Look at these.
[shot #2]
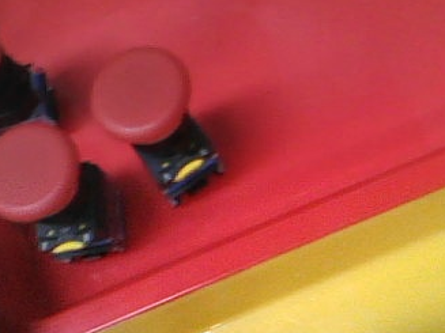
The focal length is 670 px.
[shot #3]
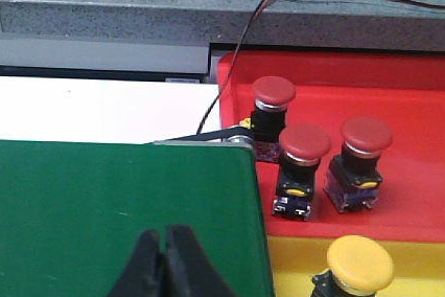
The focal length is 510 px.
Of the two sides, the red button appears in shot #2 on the left.
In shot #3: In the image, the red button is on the right.
